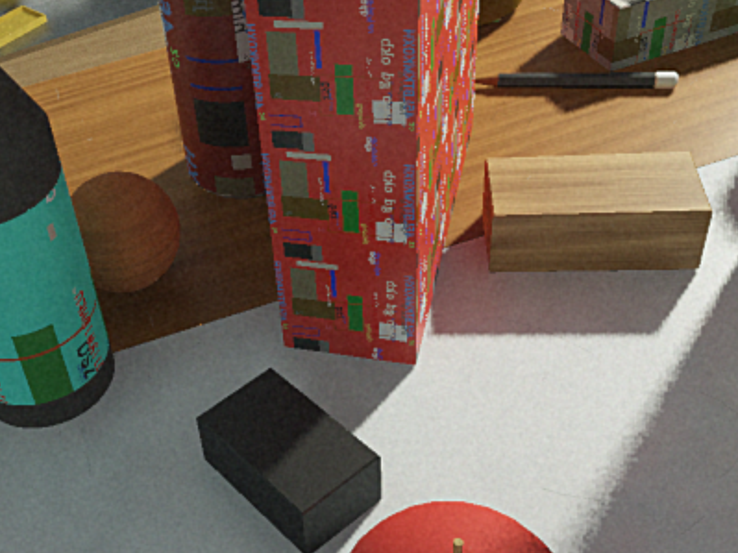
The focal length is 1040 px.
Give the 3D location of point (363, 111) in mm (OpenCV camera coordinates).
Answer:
(-2, -57, 366)

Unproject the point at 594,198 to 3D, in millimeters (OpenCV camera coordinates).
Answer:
(96, -34, 474)

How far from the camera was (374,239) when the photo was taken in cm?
40.5

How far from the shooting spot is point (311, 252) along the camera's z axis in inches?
16.37

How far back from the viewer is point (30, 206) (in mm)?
359

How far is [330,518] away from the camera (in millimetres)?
376

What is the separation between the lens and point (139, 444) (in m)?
0.418

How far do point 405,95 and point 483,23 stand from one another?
30.5 centimetres

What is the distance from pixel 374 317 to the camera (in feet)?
1.421

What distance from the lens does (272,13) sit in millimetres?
347

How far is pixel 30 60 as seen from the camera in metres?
2.078

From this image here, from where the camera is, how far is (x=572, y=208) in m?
0.470

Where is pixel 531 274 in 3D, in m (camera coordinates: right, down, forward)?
(0.072, -0.001, 0.489)
